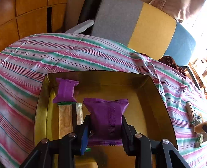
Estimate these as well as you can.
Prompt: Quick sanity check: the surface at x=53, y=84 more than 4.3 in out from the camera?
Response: yes

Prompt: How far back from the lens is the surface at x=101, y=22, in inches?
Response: 29.2 in

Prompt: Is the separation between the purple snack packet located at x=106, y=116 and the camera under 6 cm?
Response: no

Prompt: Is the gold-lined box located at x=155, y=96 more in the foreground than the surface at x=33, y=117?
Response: no

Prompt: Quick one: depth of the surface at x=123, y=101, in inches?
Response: 4.3 in

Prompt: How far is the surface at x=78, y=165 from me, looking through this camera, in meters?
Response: 0.096 m

